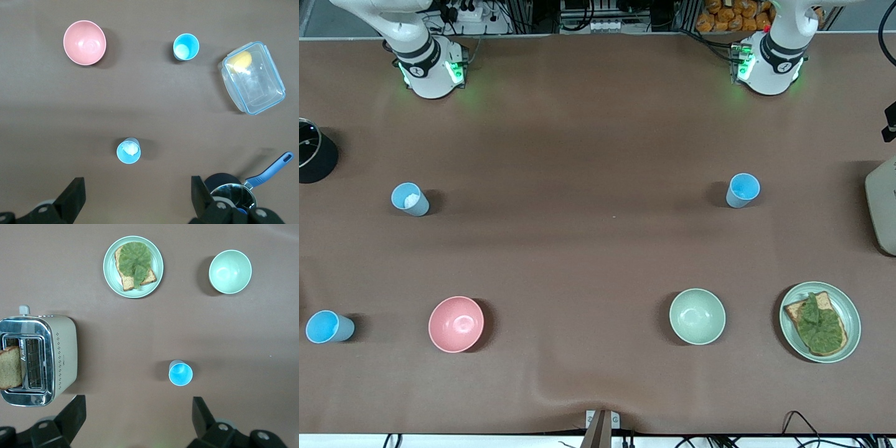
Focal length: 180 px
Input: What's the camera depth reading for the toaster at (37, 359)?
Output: Looks like 515 millimeters.
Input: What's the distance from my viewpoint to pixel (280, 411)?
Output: Its depth is about 690 millimeters.
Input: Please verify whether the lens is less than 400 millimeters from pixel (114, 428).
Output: no
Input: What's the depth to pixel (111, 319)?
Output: The camera is 645 millimeters from pixel (111, 319).
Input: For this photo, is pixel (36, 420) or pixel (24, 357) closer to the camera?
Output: Pixel (24, 357) is closer to the camera.
